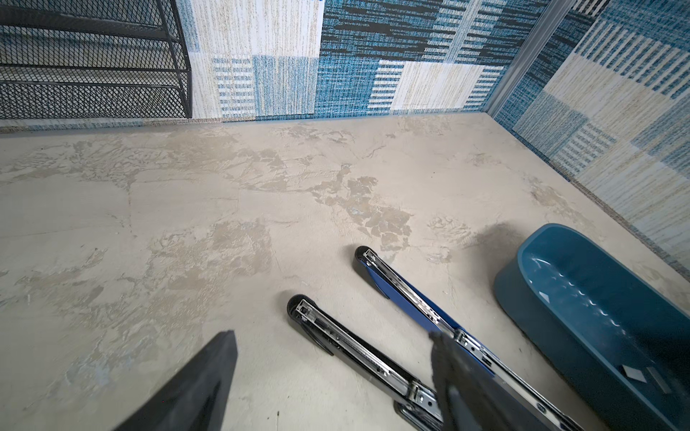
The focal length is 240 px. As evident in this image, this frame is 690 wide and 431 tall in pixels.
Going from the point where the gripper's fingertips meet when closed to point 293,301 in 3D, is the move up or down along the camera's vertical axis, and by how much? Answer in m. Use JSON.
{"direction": "down", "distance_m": 0.042}

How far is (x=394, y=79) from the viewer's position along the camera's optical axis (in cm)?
57.7

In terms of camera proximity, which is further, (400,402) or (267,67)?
(267,67)

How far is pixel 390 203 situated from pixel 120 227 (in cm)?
38.2

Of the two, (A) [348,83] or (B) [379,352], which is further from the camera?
(A) [348,83]

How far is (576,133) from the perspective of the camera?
58.2 cm

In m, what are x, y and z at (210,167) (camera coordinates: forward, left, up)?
(0.391, 0.195, 0.061)

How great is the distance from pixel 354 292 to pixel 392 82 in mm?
484

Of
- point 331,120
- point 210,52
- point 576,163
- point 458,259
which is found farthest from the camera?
point 576,163

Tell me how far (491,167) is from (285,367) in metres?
0.551

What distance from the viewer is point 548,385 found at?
0.276 metres

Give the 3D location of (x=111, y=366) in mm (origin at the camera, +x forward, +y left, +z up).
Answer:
(220, 200, -136)

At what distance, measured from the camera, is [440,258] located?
35.8cm

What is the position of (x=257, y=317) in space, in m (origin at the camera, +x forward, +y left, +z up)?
(0.267, 0.082, -0.114)

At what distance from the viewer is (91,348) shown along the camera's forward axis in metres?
0.225

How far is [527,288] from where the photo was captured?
0.269m

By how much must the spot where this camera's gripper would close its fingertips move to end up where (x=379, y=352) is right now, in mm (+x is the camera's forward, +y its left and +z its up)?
(148, -49, -85)

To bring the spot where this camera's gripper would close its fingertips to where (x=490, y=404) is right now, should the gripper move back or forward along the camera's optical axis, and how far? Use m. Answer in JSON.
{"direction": "back", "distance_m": 0.033}

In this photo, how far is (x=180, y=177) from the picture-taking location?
36.8 cm

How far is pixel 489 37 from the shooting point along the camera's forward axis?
0.586 metres

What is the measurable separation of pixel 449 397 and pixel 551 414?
260mm

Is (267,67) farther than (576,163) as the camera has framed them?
No

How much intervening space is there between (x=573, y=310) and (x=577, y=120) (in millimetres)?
476

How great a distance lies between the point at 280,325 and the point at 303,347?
3.3 cm

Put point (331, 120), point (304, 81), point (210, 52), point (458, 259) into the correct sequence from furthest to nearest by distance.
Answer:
point (331, 120)
point (304, 81)
point (210, 52)
point (458, 259)

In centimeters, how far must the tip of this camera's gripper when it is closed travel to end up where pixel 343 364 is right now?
18.9

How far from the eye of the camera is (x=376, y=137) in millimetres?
530
